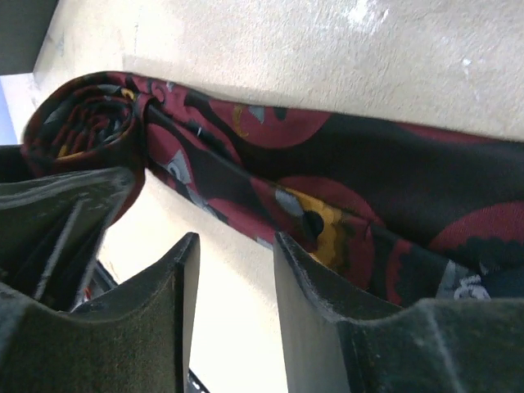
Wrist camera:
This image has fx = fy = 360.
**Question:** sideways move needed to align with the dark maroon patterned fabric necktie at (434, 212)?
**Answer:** Probably 60 millimeters to the right.

